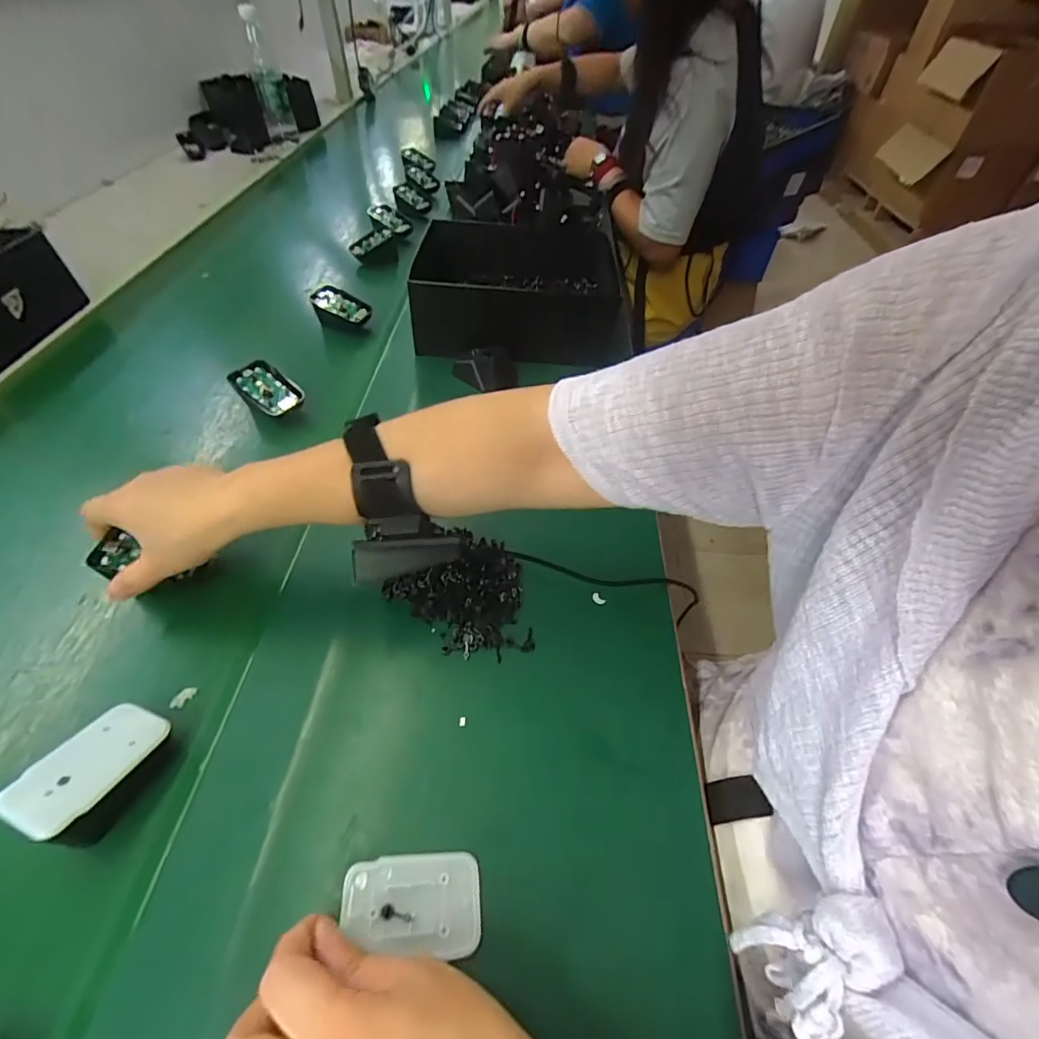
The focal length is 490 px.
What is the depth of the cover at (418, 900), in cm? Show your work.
Endpoints: (339, 909), (481, 908)
Physical size: about 7.3 cm
Size in the image = sqrt((481 - 339)^2 + (909 - 908)^2) = 142 px
Distance = focal length * physical size / size in the image = 490 * 7.3 / 142 = 25.2 cm
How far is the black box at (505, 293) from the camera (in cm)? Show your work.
Endpoints: (408, 293), (623, 294)
Physical size: about 27.9 cm
Size in the image = sqrt((623 - 408)^2 + (294 - 293)^2) = 215 px
Distance = focal length * physical size / size in the image = 490 * 27.9 / 215 = 63.6 cm
